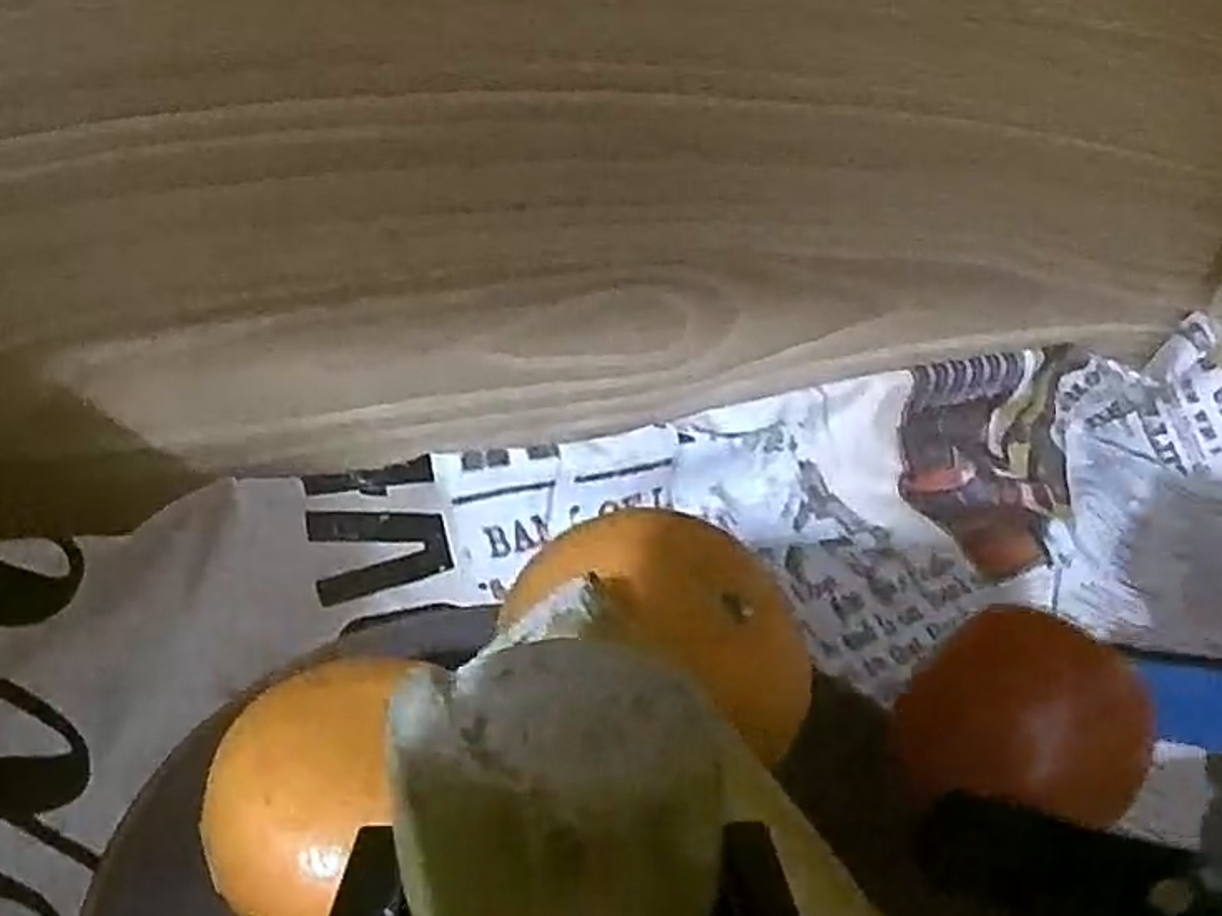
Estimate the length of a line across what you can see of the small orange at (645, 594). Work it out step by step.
True span ≈ 6.1 cm
Edge pixels: (547, 543), (812, 682)
Apparent span = sqrt((812 - 547)^2 + (682 - 543)^2) = 299 px
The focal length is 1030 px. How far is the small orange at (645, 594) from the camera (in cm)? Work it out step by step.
Distance = focal length * true span / apparent span = 1030 * 6.1 / 299 = 21.0 cm
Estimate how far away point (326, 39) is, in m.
0.194
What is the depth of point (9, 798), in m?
0.202
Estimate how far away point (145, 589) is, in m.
0.225
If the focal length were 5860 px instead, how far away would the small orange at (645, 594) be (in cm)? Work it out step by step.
Distance = focal length * true span / apparent span = 5860 * 6.1 / 299 = 119.6 cm
